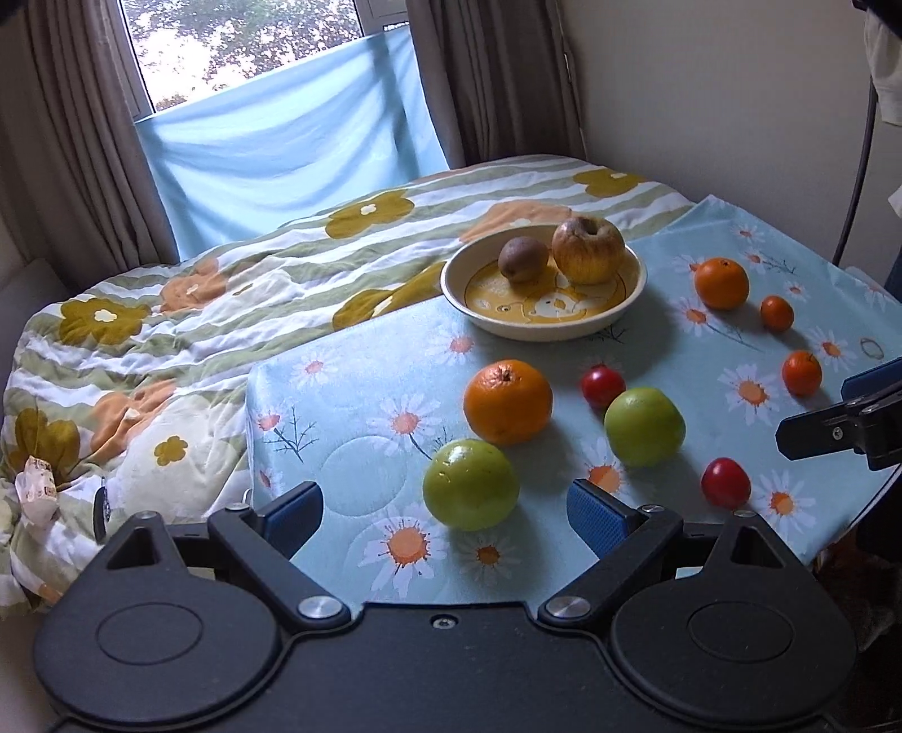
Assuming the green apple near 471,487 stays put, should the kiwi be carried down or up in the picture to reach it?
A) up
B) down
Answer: B)
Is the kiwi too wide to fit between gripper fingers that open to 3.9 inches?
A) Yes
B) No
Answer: B)
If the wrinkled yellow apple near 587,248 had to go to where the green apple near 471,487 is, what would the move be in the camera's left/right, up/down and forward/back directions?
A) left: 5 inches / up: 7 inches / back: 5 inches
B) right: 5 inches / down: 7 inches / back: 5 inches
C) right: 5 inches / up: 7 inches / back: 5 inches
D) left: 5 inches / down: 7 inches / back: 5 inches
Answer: D)
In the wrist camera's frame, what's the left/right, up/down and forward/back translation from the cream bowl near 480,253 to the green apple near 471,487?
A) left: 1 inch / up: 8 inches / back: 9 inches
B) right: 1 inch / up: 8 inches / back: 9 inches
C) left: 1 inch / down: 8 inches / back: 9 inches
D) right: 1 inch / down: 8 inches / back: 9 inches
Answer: C)
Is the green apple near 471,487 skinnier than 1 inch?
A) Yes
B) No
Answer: B)
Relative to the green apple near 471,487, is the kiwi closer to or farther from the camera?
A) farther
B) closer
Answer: A)
